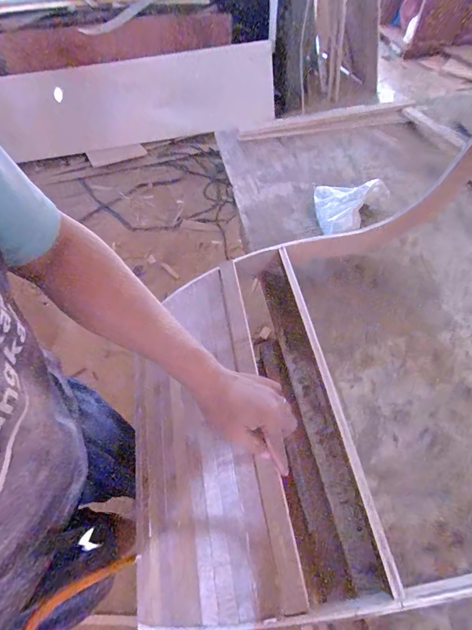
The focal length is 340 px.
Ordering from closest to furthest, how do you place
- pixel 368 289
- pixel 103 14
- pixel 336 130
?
pixel 368 289 < pixel 336 130 < pixel 103 14

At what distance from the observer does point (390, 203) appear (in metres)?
0.716

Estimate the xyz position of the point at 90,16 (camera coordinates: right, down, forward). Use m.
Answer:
(-0.862, -1.767, 2.018)

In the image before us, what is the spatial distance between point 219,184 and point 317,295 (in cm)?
183.3

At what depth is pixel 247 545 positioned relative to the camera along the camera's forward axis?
15.75 inches

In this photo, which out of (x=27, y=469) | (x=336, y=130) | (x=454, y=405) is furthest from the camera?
(x=336, y=130)

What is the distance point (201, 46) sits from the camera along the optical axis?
2.309 m

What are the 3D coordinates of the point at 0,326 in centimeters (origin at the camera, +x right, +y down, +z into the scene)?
(-17.5, 0.9, 25.3)

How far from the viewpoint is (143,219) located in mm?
2242

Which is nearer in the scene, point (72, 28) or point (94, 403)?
point (94, 403)

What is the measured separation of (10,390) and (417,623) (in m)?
0.474

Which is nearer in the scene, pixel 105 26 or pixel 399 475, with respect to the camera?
pixel 399 475

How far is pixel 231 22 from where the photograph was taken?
6.835 feet

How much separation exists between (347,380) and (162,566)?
372mm

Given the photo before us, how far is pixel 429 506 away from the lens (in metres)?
0.429

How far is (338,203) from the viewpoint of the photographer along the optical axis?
66.6cm

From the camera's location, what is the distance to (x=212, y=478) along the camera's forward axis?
46.3 centimetres

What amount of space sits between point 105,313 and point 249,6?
2.529 m

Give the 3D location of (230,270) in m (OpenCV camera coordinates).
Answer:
(-0.009, -0.076, 0.586)

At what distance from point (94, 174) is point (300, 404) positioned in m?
2.362

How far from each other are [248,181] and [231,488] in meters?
0.672

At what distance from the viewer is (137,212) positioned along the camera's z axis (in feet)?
7.355

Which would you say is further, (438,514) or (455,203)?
(455,203)
